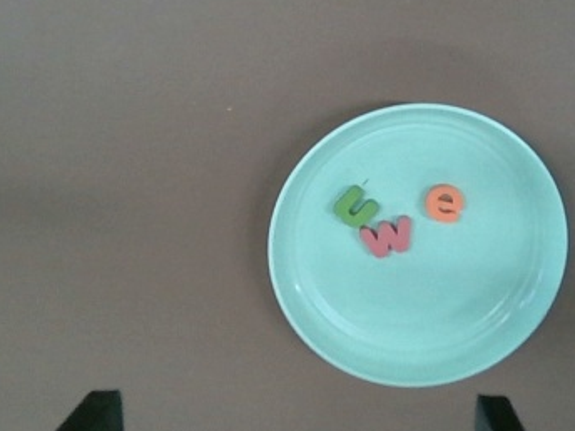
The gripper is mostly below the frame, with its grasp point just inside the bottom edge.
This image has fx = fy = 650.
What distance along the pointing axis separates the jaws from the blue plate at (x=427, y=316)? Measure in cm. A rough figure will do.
29
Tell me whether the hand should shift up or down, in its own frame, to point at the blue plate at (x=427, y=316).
down
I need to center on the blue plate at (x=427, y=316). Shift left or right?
right
